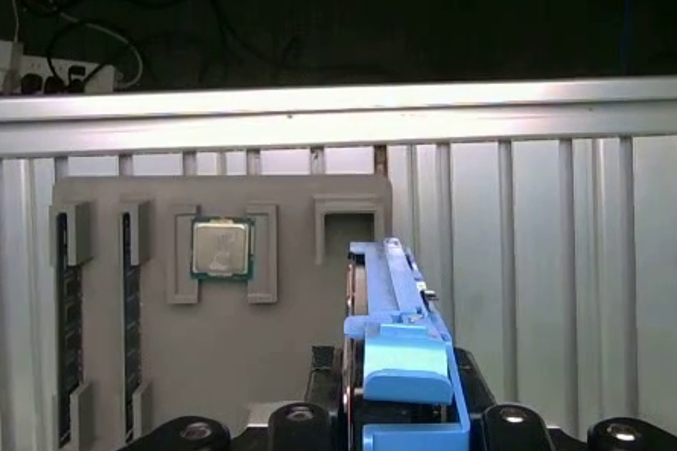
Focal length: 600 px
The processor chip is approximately 3.5 cm in width.
